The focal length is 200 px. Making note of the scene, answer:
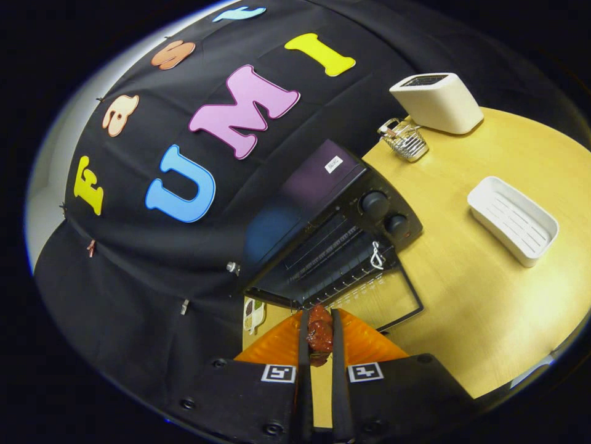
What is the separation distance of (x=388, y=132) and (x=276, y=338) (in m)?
0.47

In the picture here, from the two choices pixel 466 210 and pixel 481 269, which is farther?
pixel 466 210

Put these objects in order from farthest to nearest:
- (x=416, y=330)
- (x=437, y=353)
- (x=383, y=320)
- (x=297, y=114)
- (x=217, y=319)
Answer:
(x=217, y=319) > (x=297, y=114) > (x=383, y=320) > (x=416, y=330) > (x=437, y=353)

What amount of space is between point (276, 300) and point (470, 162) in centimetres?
52.2

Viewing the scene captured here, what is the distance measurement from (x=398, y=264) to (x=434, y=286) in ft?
0.27

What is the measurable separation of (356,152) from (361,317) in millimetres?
683

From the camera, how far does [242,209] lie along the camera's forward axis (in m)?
0.83

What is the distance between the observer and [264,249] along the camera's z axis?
1.157 feet

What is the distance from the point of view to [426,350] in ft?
0.60

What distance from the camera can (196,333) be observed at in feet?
2.60

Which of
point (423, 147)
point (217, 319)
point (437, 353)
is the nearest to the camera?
point (437, 353)

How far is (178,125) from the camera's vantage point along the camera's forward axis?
61.4cm

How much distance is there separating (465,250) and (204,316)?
3.563 feet

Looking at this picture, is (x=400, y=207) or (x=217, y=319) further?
(x=217, y=319)

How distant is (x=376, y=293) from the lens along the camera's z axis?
32.5 cm

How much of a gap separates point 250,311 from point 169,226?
0.57 m

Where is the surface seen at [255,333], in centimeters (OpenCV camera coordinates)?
(-15.0, 43.6, 59.1)

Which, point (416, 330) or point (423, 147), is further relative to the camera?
point (423, 147)

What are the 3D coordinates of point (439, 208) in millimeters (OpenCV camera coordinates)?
(265, -33, 306)

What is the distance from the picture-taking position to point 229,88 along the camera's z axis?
565mm

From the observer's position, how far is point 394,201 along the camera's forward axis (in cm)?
25.1

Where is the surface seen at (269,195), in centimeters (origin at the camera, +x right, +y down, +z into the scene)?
(-10.8, -12.2, 81.2)

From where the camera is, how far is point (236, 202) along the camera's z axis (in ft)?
2.66
